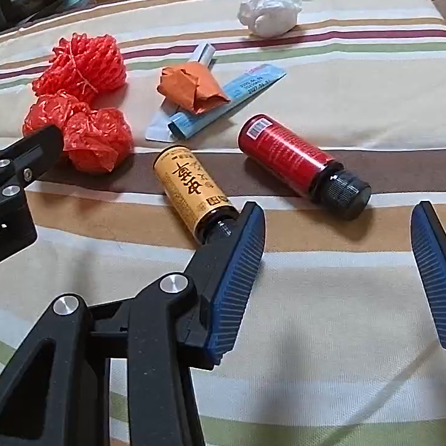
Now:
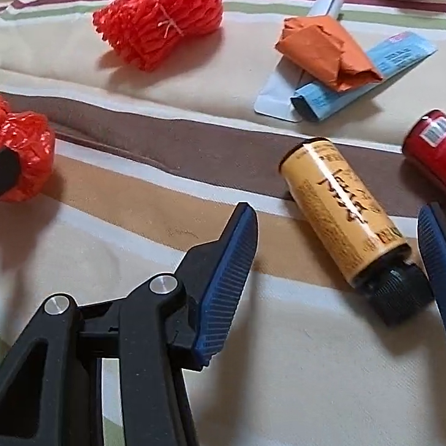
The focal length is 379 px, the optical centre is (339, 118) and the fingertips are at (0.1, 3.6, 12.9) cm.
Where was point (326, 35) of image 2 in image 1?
[186, 75]
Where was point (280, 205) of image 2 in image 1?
[159, 199]
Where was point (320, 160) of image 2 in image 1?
[174, 159]
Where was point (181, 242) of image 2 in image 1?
[99, 233]
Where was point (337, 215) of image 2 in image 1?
[183, 191]
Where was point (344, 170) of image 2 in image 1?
[191, 163]
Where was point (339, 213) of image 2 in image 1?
[184, 190]
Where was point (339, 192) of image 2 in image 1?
[184, 176]
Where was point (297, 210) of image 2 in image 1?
[167, 199]
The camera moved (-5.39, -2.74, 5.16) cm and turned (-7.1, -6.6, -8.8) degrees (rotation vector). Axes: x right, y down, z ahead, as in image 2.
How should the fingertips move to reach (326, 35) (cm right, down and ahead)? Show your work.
Match in image 1: (186, 75)
Lens distortion: too large to triangulate
Estimated depth ≈ 16.3 cm
Right of the camera = (x - centre x) · depth / focal length = (326 - 339) · 16.3 / 379 = -0.6 cm
Down from the camera = (y - centre y) · depth / focal length = (35 - 118) · 16.3 / 379 = -3.6 cm
Offset = (right, down, depth) - fingertips = (-0.6, -3.6, 16.3) - (0.1, 3.6, 12.9) = (-0.7, -7.2, 3.4) cm
If I closed now, would that point be between the fingertips? no
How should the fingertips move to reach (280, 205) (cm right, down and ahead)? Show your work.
Match in image 1: (159, 199)
Lens distortion: large, but it has little effect on this depth
Without the rotation = (159, 199) rotated by (7.1, 6.6, 8.8) degrees = (206, 125)
Parallax in y = 125 - 205 = -80 px
Pixels from centre = 125 - 118 = 7 px
Depth = (focal length · move down - pixels from centre · move ahead) / parallax = (379 · (-2.74) - 7 · 5.16) / (-80) = (-1038.46 - 36.12) / (-80) = -1074.58 / (-80) = 13.4 cm
Right of the camera = (x - centre x) · depth / focal length = (280 - 339) · 13.4 / 379 = -2.1 cm
Down from the camera = (y - centre y) · depth / focal length = (205 - 118) · 13.4 / 379 = 3.1 cm
Offset = (right, down, depth) - fingertips = (-2.1, 3.1, 13.4) - (0.1, 3.6, 12.9) = (-2.2, -0.5, 0.5) cm
If I closed now, would that point be between the fingertips? maybe
